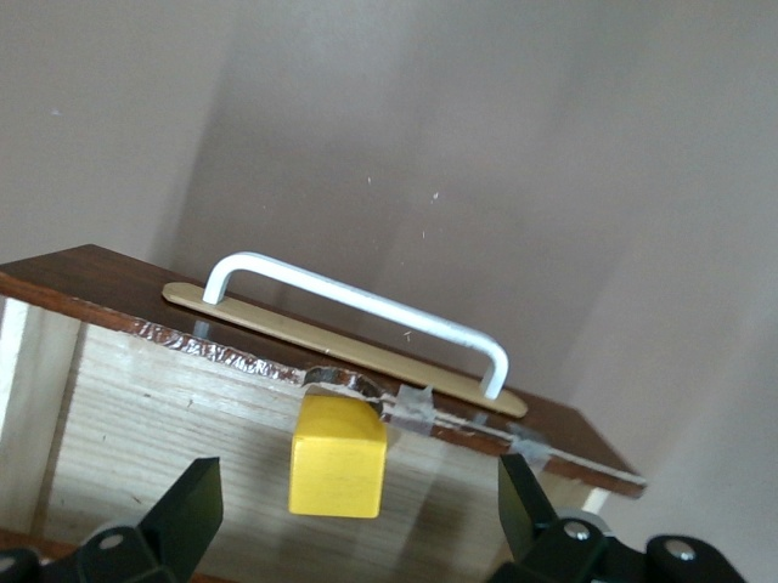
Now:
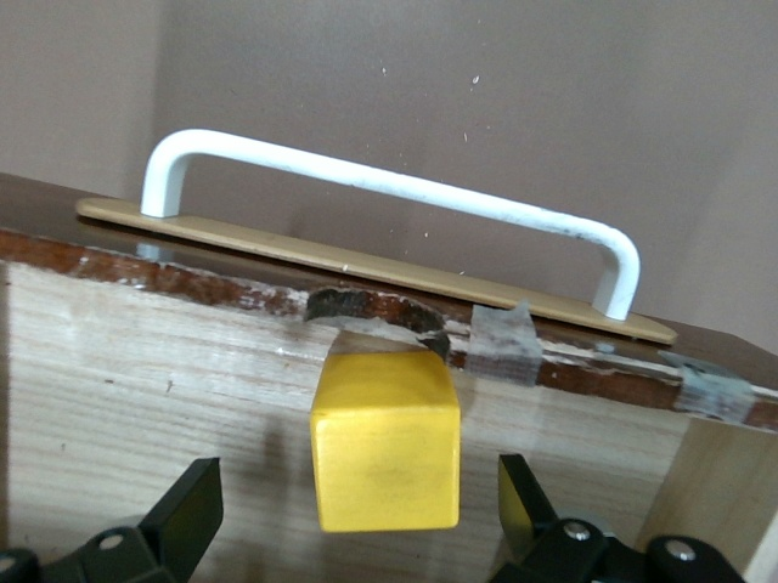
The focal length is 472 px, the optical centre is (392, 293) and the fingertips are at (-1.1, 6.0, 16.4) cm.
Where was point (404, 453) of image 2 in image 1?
[348, 468]
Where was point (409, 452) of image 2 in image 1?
[351, 467]
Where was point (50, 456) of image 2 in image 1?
[93, 443]
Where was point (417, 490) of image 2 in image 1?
[354, 491]
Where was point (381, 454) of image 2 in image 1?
[334, 467]
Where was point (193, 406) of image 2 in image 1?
[205, 419]
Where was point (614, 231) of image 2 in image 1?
[494, 345]
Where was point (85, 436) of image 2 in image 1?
[121, 432]
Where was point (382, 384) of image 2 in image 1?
[340, 421]
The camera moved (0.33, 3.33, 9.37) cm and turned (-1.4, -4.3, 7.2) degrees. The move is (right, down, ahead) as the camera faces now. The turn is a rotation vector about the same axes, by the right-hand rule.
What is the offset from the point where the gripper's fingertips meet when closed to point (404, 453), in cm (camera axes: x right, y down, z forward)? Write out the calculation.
In image 1: (348, 468)
Lens distortion: small
Corrected for the turn = (348, 468) rotated by (1.4, 4.3, -7.2) degrees = (405, 456)
Disparity in y = 456 - 453 = 3 px, too small to triangulate
Depth by eye ≈ 14.7 cm
Right of the camera = (x - centre x) * depth / focal length = (404 - 392) * 14.7 / 472 = 0.4 cm
Down from the camera = (y - centre y) * depth / focal length = (453 - 293) * 14.7 / 472 = 5.0 cm
Offset = (right, down, depth) - fingertips = (0.4, 5.0, 14.7) - (-1.1, 6.0, 16.4) = (1.5, -1.0, -1.7) cm
Between the fingers? maybe
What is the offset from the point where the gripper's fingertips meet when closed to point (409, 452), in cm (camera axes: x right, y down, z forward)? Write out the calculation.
In image 1: (351, 467)
Lens distortion: small
Corrected for the turn = (351, 467) rotated by (1.4, 4.3, -7.2) degrees = (408, 455)
Disparity in y = 455 - 452 = 3 px, too small to triangulate
Depth by eye ≈ 14.7 cm
Right of the camera = (x - centre x) * depth / focal length = (409 - 392) * 14.7 / 472 = 0.5 cm
Down from the camera = (y - centre y) * depth / focal length = (452 - 293) * 14.7 / 472 = 5.0 cm
Offset = (right, down, depth) - fingertips = (0.5, 5.0, 14.7) - (-1.1, 6.0, 16.4) = (1.6, -1.0, -1.7) cm
Between the fingers? maybe
